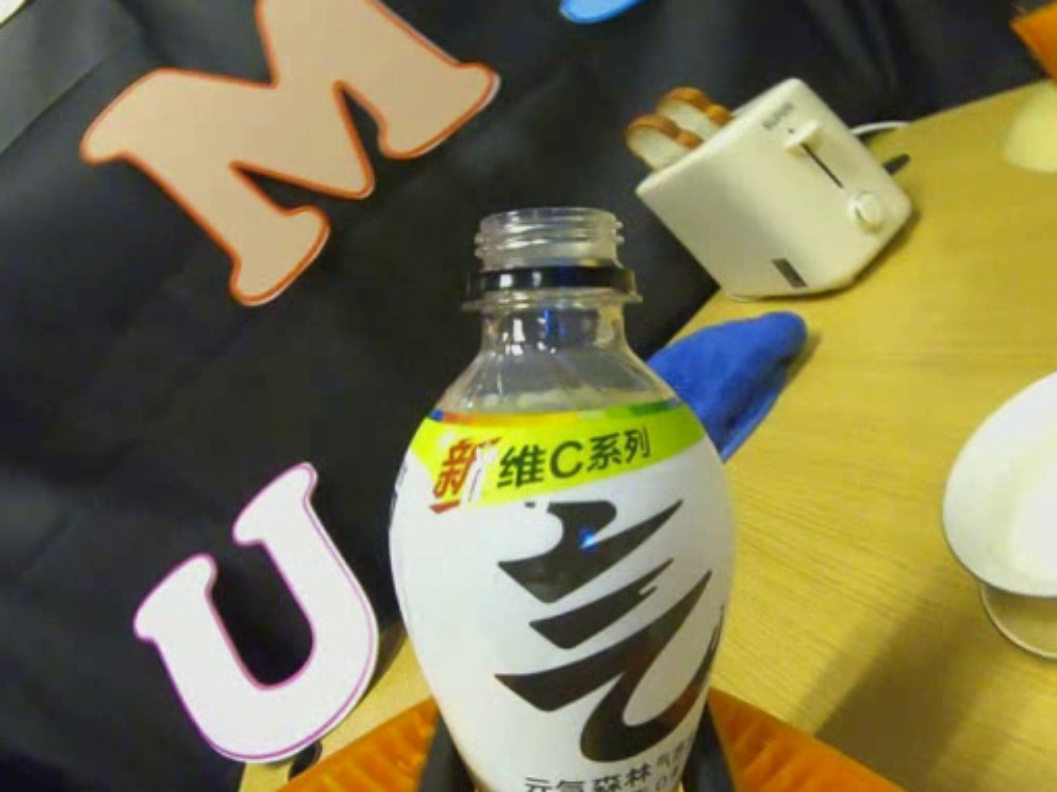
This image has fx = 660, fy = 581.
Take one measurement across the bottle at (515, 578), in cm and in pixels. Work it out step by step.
True size ~ 5.2 cm
Opposite edges: (394, 578), (731, 578)
Size in pixels = 731 - 394 = 337 px
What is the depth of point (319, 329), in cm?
68.8
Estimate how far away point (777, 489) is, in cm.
33.2
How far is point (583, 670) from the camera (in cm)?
9.0
